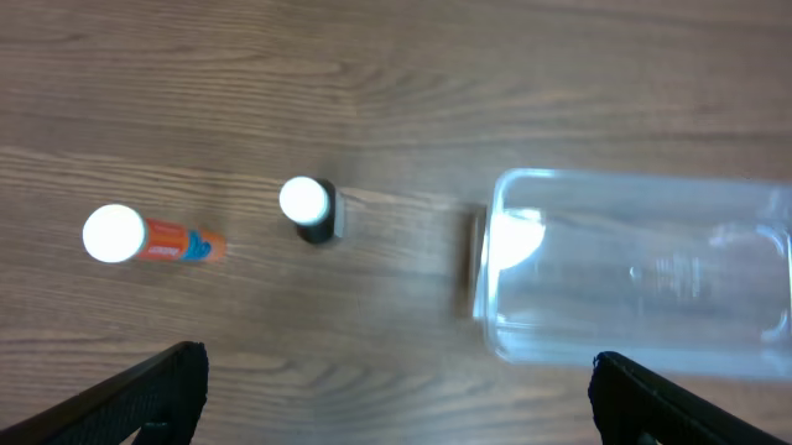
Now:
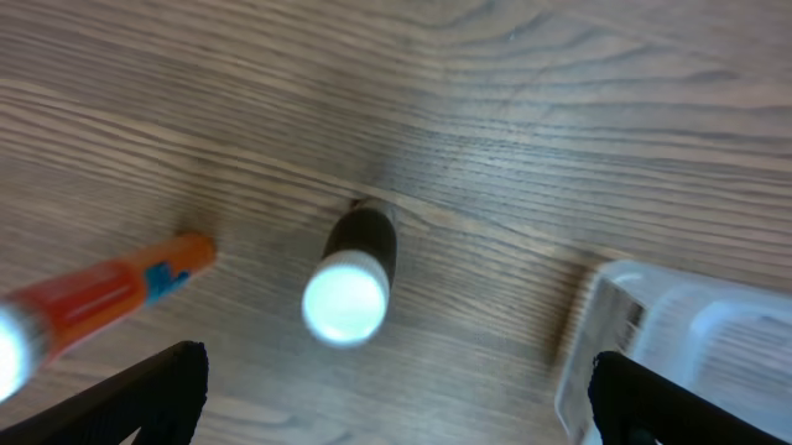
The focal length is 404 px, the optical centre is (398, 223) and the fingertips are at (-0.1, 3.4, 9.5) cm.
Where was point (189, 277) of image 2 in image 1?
[210, 252]
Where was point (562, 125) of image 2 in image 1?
[436, 130]
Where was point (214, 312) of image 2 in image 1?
[226, 287]
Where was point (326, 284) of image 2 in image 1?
[292, 189]
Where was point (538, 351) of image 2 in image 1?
[455, 279]
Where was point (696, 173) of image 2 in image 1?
[523, 145]
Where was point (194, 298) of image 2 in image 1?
[212, 279]
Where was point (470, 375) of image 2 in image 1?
[411, 304]
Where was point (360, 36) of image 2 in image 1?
[306, 99]
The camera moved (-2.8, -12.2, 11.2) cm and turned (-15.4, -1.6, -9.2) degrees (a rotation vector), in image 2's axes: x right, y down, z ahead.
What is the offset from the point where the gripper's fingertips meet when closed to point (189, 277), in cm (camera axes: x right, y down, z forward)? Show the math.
In image 1: (210, 252)
Lens distortion: small
With the camera's turn undone = (210, 252) rotated by (15.4, 1.6, 9.2) degrees = (225, 113)
Disparity in y = 113 − 277 = -164 px
Pixels from centre = 113 − 223 = -110 px
Depth = (focal length × move down − pixels from centre × move ahead) / disparity = (404 × (-12.2) − (-110) × 11.2) / (-164) = (-4928.8 − (-1232)) / (-164) = -3696.8 / (-164) = 22.5 cm
Right of the camera = (x − centre x) × depth / focal length = (189 − 398) × 22.5 / 404 = -11.6 cm
Down from the camera = (y − centre y) × depth / focal length = (277 − 223) × 22.5 / 404 = 3.0 cm
Offset = (right, down, depth) − fingertips = (-11.6, 3.0, 22.5) − (-0.1, 3.4, 9.5) = (-11.5, -0.4, 13.0) cm
Between the fingers? no
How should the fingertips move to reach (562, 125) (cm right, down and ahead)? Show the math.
In image 1: (436, 130)
Lens distortion: small
With the camera's turn undone = (436, 130) rotated by (15.4, 1.6, 9.2) degrees = (477, 14)
Disparity in y = 14 − 125 = -111 px
Pixels from centre = 14 − 223 = -209 px
Depth = (focal length × move down − pixels from centre × move ahead) / disparity = (404 × (-12.2) − (-209) × 11.2) / (-111) = (-4928.8 − (-2340.8)) / (-111) = -2588 / (-111) = 23.3 cm
Right of the camera = (x − centre x) × depth / focal length = (562 − 398) × 23.3 / 404 = 9.5 cm
Down from the camera = (y − centre y) × depth / focal length = (125 − 223) × 23.3 / 404 = -5.7 cm
Offset = (right, down, depth) − fingertips = (9.5, -5.7, 23.3) − (-0.1, 3.4, 9.5) = (9.6, -9.1, 13.8) cm
Between the fingers? no
